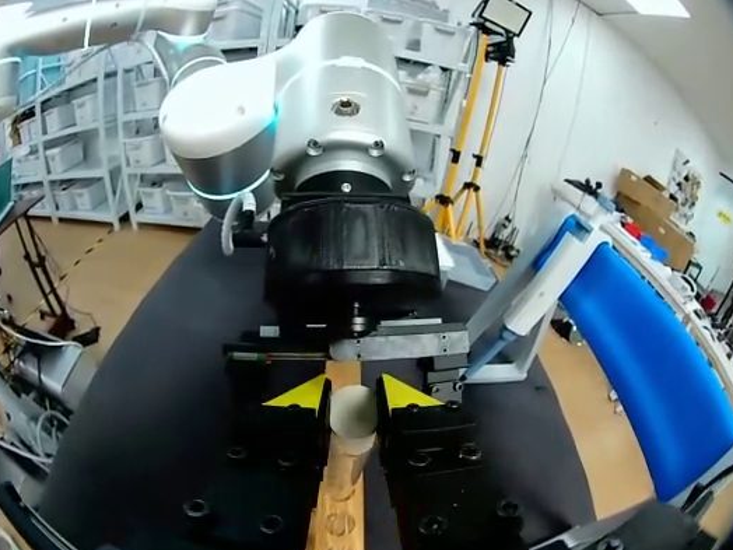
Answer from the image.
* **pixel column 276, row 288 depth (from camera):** 9.6 centimetres
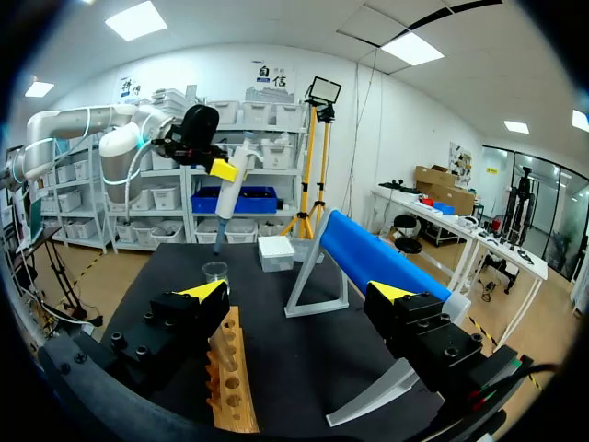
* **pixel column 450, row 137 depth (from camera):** 289.2 centimetres
